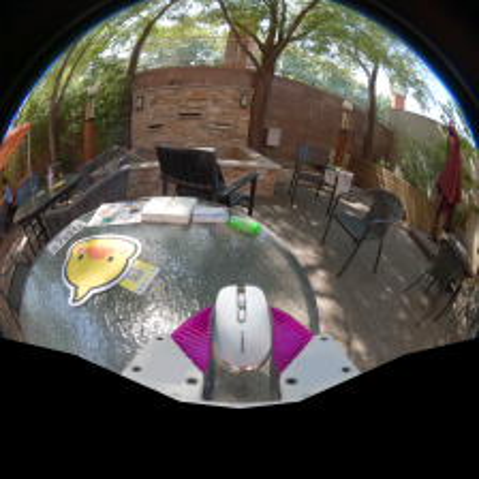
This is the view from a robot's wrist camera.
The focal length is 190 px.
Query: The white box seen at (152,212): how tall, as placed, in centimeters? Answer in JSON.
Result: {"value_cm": 3.1}
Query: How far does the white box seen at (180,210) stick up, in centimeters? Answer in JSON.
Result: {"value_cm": 3.0}
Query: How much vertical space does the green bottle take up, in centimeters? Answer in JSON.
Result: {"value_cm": 2.1}
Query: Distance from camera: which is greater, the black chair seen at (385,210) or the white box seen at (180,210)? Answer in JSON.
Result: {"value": "black chair"}
